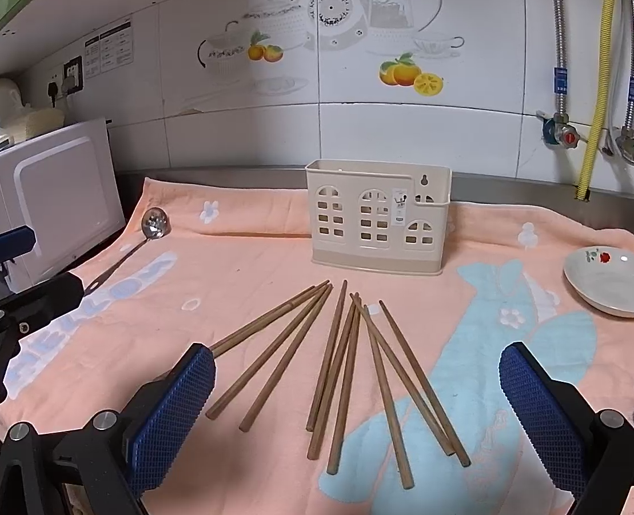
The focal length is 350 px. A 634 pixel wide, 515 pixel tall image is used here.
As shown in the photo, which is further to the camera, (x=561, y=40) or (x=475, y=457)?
(x=561, y=40)

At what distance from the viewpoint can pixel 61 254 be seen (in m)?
0.53

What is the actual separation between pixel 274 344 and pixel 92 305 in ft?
1.00

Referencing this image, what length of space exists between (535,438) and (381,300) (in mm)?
355

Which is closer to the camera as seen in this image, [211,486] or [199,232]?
[211,486]

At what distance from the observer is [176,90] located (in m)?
0.59

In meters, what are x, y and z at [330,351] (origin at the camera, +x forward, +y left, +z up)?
(0.353, -0.012, -0.097)

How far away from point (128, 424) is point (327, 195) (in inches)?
16.58

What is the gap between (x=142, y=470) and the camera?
2.49 inches

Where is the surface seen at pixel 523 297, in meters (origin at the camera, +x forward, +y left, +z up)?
(0.407, -0.272, -0.055)

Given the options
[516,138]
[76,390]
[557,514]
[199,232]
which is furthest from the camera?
[199,232]

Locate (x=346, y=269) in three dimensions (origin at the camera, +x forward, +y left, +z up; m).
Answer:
(0.505, -0.042, -0.017)

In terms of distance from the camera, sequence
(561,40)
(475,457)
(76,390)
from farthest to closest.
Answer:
(561,40) > (76,390) > (475,457)

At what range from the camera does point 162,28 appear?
536 mm

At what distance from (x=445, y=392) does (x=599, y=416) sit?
0.26 m

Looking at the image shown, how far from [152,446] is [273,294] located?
38.7 cm

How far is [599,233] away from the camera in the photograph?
43.6cm

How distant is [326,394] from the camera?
11.83 inches

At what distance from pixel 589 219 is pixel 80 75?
44.14 inches

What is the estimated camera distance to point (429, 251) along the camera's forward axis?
46.1 centimetres

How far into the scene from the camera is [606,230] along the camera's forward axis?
1.429 feet

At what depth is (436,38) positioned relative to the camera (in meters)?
0.43

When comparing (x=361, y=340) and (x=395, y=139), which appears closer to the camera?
(x=361, y=340)
